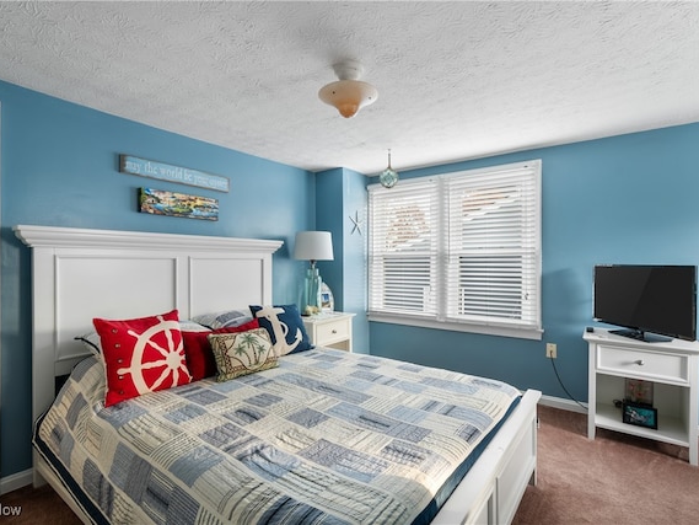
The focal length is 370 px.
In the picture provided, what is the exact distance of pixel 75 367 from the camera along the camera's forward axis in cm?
215

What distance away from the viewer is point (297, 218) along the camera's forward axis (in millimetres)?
3902

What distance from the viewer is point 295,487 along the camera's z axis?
3.73 feet

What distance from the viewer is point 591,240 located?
119 inches

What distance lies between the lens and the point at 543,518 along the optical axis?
6.15 ft

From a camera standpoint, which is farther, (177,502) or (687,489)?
(687,489)

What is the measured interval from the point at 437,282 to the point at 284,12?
9.33ft

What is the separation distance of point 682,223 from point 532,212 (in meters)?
0.99

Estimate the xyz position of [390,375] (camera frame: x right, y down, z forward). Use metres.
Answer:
(0.24, 0.67, 2.21)

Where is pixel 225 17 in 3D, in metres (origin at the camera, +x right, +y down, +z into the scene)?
(-0.50, -0.99, 1.50)

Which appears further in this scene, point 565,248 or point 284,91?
point 565,248

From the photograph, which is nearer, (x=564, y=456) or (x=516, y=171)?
(x=564, y=456)

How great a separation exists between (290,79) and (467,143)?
1.70 metres

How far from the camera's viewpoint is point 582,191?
10.1 feet

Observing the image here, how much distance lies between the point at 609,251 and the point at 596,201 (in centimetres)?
42

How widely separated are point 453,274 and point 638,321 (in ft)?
4.87

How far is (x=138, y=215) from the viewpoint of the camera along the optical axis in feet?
8.65

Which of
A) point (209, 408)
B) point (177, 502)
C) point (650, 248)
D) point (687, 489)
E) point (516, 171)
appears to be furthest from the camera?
point (516, 171)

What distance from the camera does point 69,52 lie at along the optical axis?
1750mm

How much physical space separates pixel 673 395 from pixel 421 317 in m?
2.01

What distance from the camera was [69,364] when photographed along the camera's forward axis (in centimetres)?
221

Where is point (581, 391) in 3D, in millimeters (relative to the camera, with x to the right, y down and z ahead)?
(1917, 1065, 3089)

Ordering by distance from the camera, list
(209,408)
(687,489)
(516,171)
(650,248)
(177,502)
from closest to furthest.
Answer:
(177,502) < (209,408) < (687,489) < (650,248) < (516,171)
